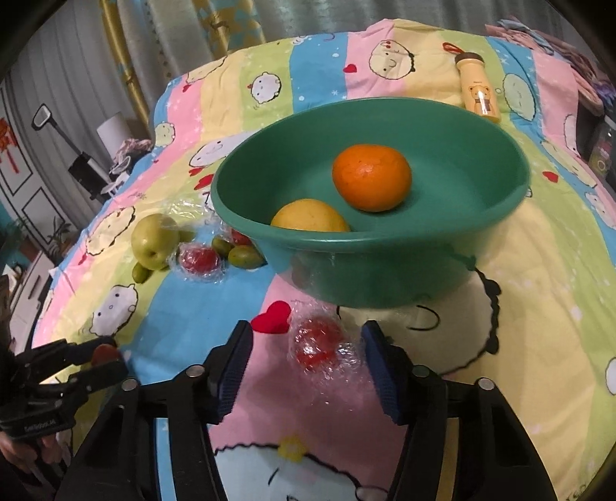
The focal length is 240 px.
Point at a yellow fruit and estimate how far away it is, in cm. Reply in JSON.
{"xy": [308, 214], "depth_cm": 13.4}
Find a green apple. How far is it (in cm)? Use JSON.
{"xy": [154, 239], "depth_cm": 19.0}
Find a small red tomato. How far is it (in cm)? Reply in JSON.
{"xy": [110, 353], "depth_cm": 13.6}
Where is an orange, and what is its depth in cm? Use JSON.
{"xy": [373, 176], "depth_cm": 15.9}
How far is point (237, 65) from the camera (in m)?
0.404
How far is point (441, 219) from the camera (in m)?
0.166
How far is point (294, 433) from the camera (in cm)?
9.5
